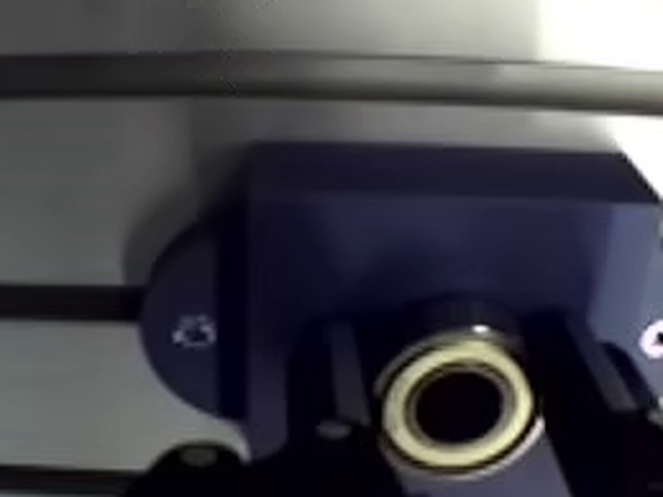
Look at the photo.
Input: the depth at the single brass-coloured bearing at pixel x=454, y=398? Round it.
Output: about 0.18 metres
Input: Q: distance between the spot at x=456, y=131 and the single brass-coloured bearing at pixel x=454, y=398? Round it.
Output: about 0.05 metres
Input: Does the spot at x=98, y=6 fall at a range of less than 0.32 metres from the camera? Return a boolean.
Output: true
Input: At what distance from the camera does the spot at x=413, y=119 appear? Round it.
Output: about 0.19 metres
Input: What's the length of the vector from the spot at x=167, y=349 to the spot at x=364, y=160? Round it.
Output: about 0.06 metres
